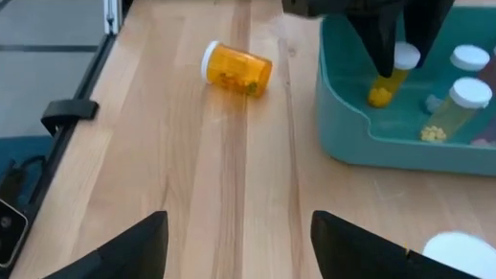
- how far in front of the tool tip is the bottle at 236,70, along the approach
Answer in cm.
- 25 centimetres
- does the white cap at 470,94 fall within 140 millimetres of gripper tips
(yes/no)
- no
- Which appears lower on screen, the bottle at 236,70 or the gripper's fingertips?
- the gripper's fingertips
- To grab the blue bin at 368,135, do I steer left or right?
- right
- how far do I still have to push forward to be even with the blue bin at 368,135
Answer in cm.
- 13 centimetres
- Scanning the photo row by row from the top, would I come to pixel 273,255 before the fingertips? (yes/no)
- no
